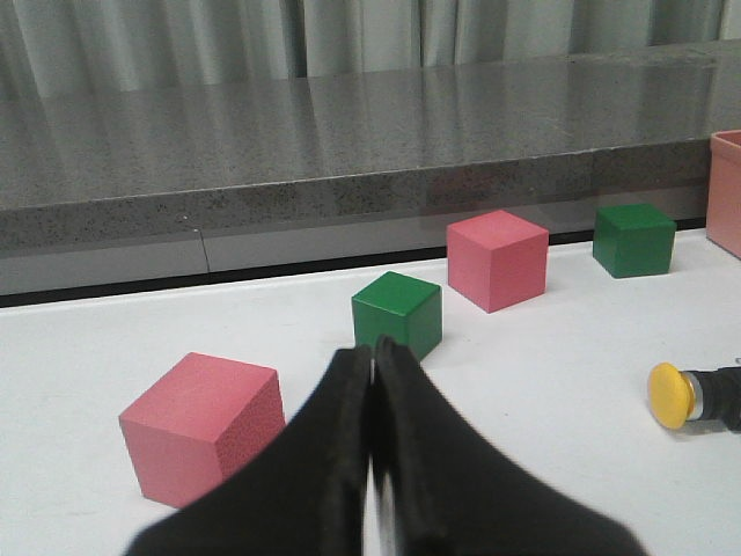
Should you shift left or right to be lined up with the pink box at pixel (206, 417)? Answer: Left, judging by the image.
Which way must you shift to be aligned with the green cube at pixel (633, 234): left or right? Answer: Right for the green cube at pixel (633, 234).
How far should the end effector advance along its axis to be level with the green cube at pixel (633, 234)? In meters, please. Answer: Roughly 0.360 m ahead of the tips.
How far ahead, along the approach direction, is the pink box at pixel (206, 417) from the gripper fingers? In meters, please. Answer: Approx. 0.151 m.
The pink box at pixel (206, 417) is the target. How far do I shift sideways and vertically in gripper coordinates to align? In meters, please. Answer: It's 0.082 m left and 0.110 m down.
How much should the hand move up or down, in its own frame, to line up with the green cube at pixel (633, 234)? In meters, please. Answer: Shift 0.082 m down.
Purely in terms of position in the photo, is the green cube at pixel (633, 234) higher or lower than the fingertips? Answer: In the photo, the green cube at pixel (633, 234) appears higher than the fingertips.
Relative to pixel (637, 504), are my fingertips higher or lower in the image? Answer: In the image, the fingertips appear higher than pixel (637, 504).
